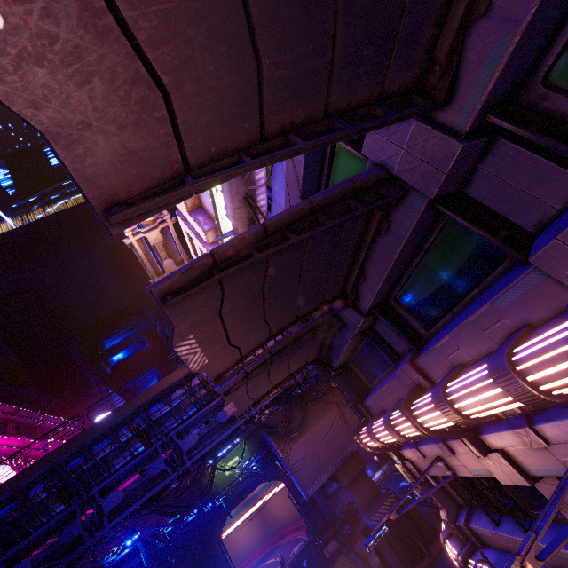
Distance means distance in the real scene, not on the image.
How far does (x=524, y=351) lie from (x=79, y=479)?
77.6 feet

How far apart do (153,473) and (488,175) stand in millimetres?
21898

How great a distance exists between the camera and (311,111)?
3.03 m

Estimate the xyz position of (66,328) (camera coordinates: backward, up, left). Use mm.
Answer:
(-65750, -10376, 50443)

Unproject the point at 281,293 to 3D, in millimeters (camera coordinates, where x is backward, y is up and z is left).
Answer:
(-5703, -187, 45)

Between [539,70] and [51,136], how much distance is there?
485 cm

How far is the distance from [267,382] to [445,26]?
9.68m

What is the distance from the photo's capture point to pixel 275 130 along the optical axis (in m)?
2.92

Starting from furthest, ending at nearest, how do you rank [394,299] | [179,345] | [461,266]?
[394,299] > [461,266] > [179,345]

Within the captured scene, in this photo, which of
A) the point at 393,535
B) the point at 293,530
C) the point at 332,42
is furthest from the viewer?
the point at 293,530

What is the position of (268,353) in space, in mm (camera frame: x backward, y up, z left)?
(-8055, -1976, 440)

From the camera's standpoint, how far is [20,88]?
5.15ft

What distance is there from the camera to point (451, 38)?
3.08m

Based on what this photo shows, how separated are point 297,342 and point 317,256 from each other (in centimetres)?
378

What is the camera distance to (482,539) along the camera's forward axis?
8.96 meters

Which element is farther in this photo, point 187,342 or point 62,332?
point 62,332

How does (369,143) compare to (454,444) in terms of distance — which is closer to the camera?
(369,143)

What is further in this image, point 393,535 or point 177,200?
point 393,535

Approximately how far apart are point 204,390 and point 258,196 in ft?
54.0

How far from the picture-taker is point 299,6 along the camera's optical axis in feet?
7.36

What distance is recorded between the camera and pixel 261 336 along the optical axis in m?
6.66

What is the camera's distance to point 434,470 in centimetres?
923

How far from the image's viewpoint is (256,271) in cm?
453
